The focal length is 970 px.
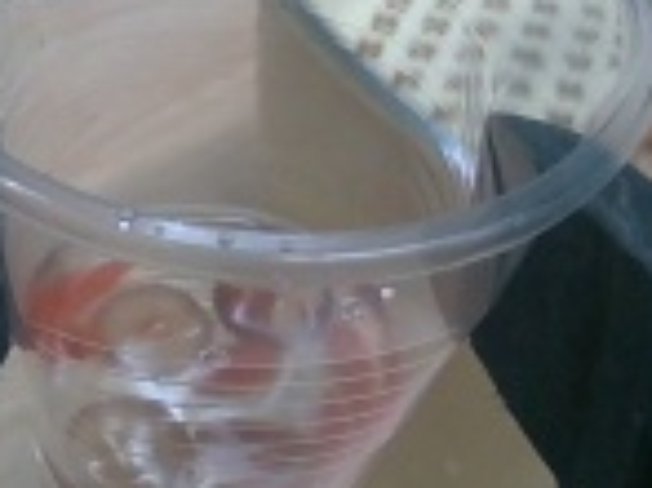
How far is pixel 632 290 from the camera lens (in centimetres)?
8.4

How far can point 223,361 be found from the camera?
0.261 ft

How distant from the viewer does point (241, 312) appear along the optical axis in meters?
0.075

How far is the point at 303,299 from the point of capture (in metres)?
0.074

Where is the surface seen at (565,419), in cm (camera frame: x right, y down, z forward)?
(2.1, 1.6, 9.5)

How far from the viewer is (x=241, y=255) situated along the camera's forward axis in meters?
0.069

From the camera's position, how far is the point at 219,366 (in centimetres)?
8.0

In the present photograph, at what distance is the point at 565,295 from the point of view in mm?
94

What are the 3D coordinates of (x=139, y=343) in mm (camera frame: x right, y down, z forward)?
(-15, 8, 79)

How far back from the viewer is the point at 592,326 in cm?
9.0

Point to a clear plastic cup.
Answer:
(255,175)

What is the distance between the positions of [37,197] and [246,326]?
0.063 feet
